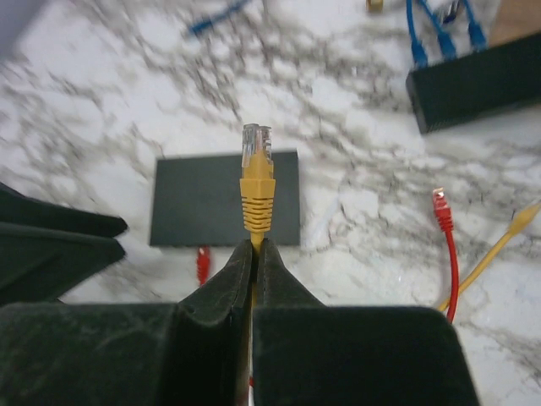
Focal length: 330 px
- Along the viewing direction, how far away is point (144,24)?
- 0.456m
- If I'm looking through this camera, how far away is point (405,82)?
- 0.377m
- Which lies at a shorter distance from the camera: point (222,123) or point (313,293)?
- Point (313,293)
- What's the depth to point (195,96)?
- 0.414m
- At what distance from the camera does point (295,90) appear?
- 0.396m
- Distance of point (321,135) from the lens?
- 0.376m
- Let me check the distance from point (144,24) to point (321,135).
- 0.301m
